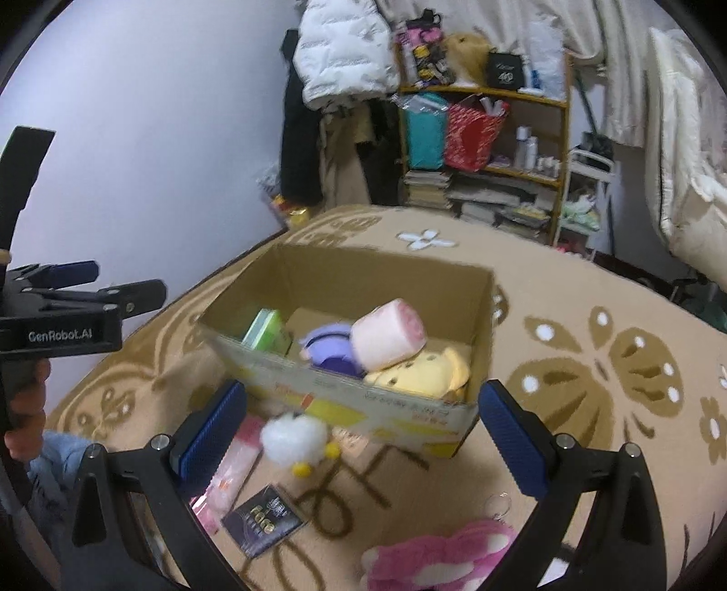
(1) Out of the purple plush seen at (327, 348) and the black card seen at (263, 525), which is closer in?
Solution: The black card.
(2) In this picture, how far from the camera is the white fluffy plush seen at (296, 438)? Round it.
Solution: 0.21 m.
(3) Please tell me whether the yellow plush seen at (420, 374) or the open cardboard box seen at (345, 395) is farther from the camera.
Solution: The yellow plush.
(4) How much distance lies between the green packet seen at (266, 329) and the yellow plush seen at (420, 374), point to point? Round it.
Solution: 0.16 m.
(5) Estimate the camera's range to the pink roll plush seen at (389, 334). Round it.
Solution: 0.24 m.
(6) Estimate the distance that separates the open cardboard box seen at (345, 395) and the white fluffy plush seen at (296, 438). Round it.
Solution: 0.07 m.
